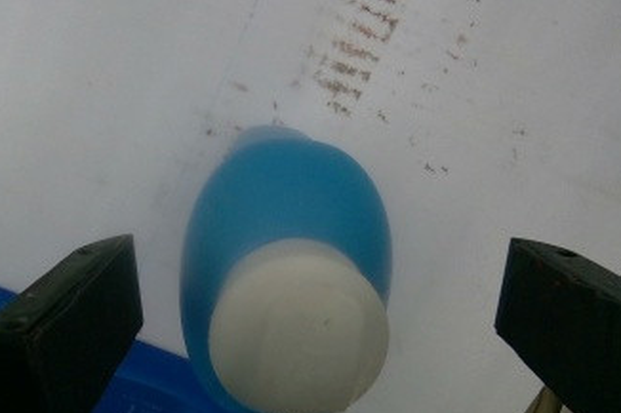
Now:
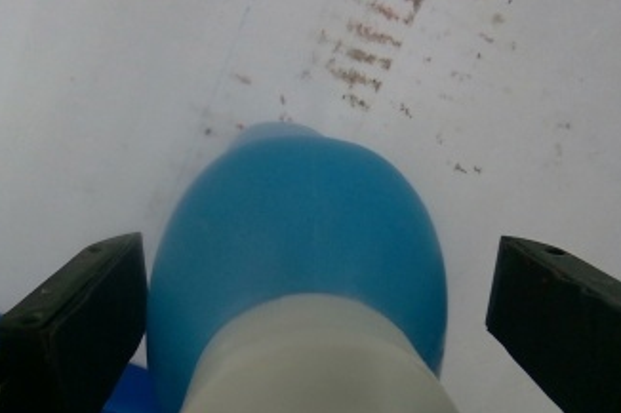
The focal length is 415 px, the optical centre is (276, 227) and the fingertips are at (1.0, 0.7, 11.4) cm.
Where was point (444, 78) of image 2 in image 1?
[416, 90]
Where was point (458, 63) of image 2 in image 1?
[427, 77]
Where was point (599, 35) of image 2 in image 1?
[548, 55]
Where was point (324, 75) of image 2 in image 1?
[312, 84]
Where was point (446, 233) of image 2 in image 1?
[417, 225]
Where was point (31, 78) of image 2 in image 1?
[52, 82]
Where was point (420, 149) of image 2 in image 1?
[394, 150]
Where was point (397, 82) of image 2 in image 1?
[375, 92]
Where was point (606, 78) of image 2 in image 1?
[555, 93]
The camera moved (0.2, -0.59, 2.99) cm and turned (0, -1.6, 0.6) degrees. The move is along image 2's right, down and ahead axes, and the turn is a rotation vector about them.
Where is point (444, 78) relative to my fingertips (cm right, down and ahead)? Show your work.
Same point in image 1: (416, 90)
Lens distortion: small, but the shift is too small to rely on once the turn is undone
Depth by eye: about 21.3 cm
Right of the camera = (x - centre x) * depth / focal length = (444 - 276) * 21.3 / 415 = 8.6 cm
Down from the camera = (y - centre y) * depth / focal length = (78 - 227) * 21.3 / 415 = -7.6 cm
Offset = (right, down, depth) - fingertips = (8.6, -7.6, 21.3) - (1.0, 0.7, 11.4) = (7.6, -8.3, 9.9) cm
Is that point where the fingertips would close? no
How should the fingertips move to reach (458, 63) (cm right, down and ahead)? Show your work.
Same point in image 1: (427, 77)
Lens distortion: small
With the camera's turn undone = (427, 77) rotated by (0, 1.6, -0.6) degrees = (439, 74)
Parallax in x = 439 - 458 = -19 px
Pixels from centre = 439 - 276 = 163 px
Depth = (focal length * move right - pixels from centre * move ahead) / parallax = (415 * 0.2 - 163 * 2.99) / (-19) = (83 - 487.37) / (-19) = -404.37 / (-19) = 21.3 cm
Right of the camera = (x - centre x) * depth / focal length = (458 - 276) * 21.3 / 415 = 9.3 cm
Down from the camera = (y - centre y) * depth / focal length = (63 - 227) * 21.3 / 415 = -8.4 cm
Offset = (right, down, depth) - fingertips = (9.3, -8.4, 21.3) - (1.0, 0.7, 11.4) = (8.3, -9.1, 9.9) cm
Is that point where the fingertips would close? no
